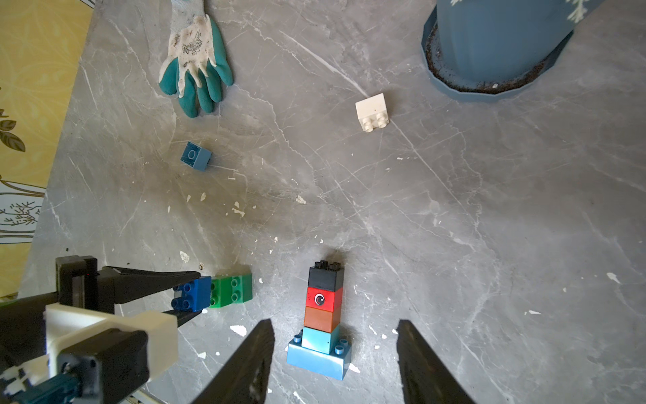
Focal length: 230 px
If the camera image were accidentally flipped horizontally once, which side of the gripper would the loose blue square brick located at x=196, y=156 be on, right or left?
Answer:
right
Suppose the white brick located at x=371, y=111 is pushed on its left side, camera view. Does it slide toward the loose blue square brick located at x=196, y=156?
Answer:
no
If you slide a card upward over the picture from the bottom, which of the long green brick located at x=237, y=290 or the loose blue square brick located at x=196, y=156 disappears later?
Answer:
the loose blue square brick
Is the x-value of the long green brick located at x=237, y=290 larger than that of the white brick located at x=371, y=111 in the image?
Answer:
no
